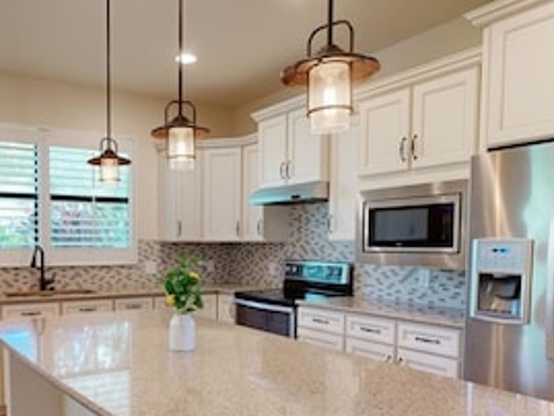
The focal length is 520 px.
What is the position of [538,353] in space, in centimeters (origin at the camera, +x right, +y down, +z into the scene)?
(108, 64, 248)

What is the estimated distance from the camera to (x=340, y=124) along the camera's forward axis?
63.7 inches

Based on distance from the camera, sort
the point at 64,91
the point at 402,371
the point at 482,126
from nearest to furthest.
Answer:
the point at 402,371 → the point at 482,126 → the point at 64,91

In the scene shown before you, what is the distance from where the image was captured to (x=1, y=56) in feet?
12.4

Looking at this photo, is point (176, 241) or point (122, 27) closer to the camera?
point (122, 27)

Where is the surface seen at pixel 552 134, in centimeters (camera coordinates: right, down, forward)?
(113, -29, 262)

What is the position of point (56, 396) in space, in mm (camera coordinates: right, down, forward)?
(-1187, 1013, 2546)

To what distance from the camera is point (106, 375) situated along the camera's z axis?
1566 millimetres

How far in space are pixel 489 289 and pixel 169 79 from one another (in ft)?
10.1

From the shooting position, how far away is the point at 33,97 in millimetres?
4299

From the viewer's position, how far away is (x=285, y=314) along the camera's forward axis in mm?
3905

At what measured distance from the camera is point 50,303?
3770 millimetres

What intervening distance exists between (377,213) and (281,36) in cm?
138

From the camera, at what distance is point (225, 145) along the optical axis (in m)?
5.00

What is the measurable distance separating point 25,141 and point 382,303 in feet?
10.3

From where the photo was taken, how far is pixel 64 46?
3.68 m

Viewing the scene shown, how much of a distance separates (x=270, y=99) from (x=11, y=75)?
2.39m

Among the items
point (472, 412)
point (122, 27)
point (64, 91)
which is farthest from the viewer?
point (64, 91)

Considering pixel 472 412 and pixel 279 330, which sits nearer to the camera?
pixel 472 412

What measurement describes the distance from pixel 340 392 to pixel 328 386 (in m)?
0.07

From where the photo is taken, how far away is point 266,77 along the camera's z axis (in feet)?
15.5

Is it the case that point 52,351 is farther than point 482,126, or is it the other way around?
point 482,126

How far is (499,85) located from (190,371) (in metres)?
2.03
